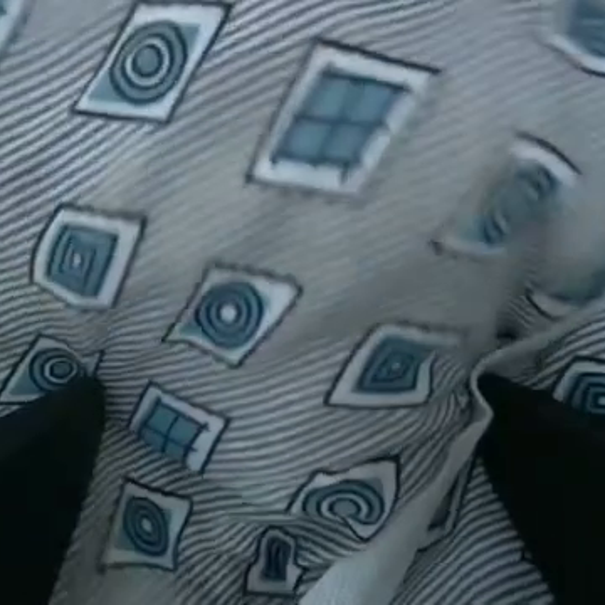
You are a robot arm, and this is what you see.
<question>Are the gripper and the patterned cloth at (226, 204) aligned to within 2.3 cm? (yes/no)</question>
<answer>no</answer>
